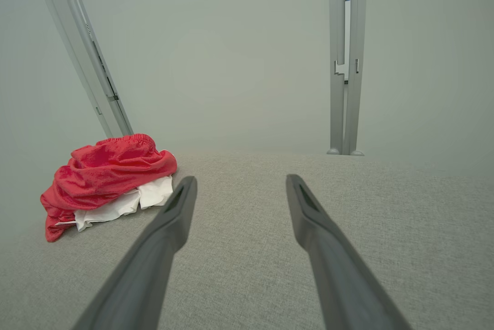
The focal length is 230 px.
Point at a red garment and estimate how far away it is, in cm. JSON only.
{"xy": [112, 166], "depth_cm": 35.5}
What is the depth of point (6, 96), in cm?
77.6
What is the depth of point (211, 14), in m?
0.71
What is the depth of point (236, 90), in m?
0.79
